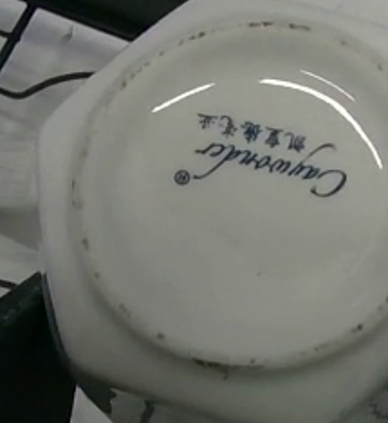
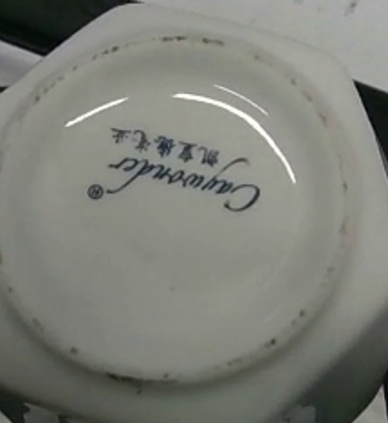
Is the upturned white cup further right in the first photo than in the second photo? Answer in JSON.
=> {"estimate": "yes"}
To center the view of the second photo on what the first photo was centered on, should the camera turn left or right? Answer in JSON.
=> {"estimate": "left"}
